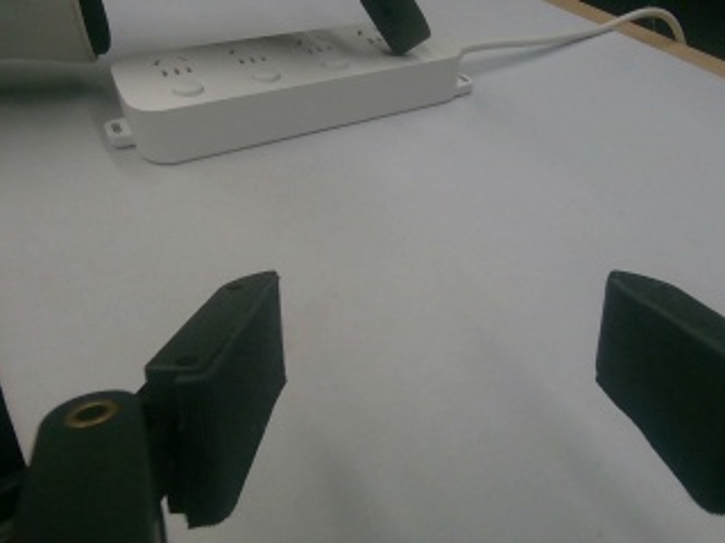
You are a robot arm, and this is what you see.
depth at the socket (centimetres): 25.1
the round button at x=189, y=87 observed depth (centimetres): 25.4
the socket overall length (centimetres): 19.5
